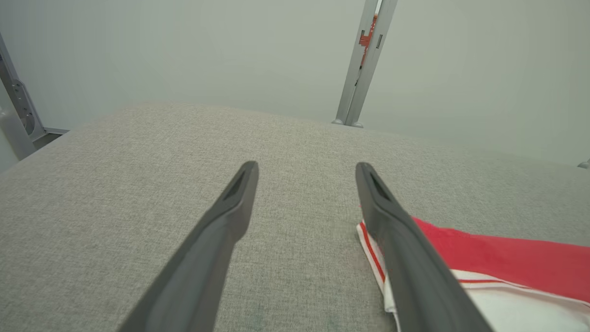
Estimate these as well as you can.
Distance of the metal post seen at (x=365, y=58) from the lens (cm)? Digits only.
63.9
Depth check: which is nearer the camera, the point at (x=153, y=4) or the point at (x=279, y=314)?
point at (x=279, y=314)
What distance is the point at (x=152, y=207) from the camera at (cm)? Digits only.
21.7
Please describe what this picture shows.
The picture shows two gripper fingers above a grey textured surface, with a folded red and white cloth at the lower right and metal posts against a pale wall in the background.
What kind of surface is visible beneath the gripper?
The surface is covered with a textured, woven-looking material.
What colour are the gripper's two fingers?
The gripper's two fingers are grey.
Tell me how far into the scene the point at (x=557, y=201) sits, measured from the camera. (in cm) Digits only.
31.1
